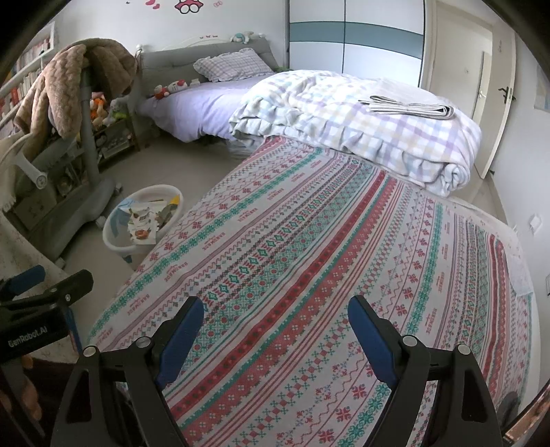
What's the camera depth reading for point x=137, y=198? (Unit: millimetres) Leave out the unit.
397

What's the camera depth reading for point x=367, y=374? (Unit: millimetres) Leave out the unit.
172

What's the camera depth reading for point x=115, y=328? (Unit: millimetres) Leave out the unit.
195

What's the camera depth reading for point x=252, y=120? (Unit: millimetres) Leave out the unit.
545

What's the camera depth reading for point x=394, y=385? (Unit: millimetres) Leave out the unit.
52

